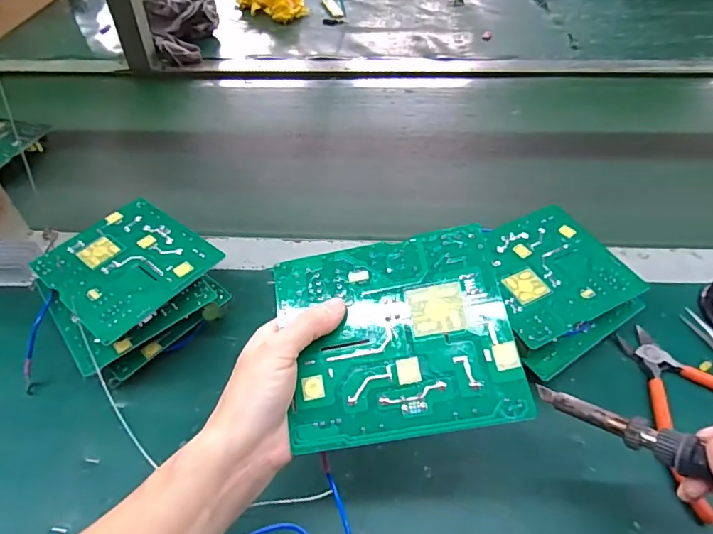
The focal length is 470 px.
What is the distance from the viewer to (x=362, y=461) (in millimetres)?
358

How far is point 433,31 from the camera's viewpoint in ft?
2.952

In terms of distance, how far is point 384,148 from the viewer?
2.108 ft

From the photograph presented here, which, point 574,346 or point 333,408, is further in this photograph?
point 574,346

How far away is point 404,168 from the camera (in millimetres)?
621

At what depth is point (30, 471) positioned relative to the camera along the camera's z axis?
0.343m

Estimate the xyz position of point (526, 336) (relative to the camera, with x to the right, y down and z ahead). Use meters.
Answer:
(0.135, 0.055, 0.386)

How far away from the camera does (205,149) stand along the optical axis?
640 millimetres

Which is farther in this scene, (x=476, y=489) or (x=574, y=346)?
(x=574, y=346)

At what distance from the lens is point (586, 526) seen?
33.6 cm

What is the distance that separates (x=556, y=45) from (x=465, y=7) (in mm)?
228

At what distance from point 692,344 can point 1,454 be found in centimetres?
57.4

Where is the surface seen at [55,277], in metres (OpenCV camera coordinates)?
(-0.251, 0.008, 0.379)

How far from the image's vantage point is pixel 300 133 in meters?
0.660

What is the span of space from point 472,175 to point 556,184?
10.2cm

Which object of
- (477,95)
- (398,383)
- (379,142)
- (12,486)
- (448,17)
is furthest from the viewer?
(448,17)

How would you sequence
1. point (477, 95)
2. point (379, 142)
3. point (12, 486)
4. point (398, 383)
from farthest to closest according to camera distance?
point (477, 95) → point (379, 142) → point (12, 486) → point (398, 383)

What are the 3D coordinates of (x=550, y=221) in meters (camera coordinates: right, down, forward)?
(0.184, -0.044, 0.459)

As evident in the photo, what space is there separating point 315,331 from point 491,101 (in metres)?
0.585

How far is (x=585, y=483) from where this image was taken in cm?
35.5

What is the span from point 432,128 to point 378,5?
48.8cm

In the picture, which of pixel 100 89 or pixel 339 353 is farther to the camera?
pixel 100 89

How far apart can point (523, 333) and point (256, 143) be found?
44.0 cm
